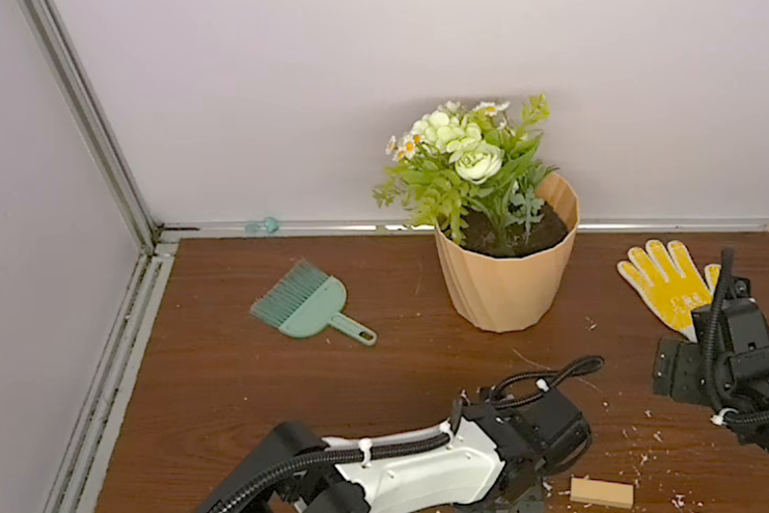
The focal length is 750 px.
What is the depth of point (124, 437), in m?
1.003
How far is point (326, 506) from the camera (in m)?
0.496
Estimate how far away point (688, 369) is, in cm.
83.6
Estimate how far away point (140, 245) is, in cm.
125.9
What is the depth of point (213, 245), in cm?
123.0
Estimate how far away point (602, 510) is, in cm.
93.1
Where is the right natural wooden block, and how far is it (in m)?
(608, 492), 0.932 m
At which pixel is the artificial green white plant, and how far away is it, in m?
(486, 183), 0.876 m
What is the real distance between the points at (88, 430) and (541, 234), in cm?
69.7
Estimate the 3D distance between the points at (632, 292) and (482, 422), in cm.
54.0
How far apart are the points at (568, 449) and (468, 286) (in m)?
0.318
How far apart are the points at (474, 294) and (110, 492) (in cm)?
53.5
